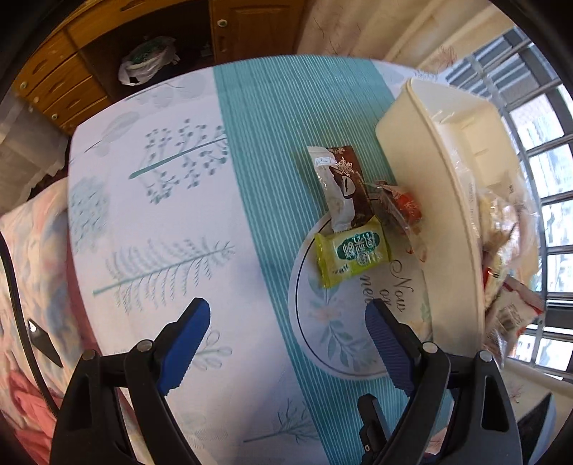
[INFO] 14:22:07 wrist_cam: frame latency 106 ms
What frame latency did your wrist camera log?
106 ms

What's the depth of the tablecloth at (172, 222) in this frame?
0.183 m

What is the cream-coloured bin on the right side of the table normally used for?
It is normally used for holding and storing small items.

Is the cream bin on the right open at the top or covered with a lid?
The cream bin is open at the top, with packets visible inside.

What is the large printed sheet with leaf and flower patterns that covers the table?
It is a tablecloth.

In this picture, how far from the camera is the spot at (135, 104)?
0.179 m

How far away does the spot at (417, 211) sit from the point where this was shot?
0.182 m

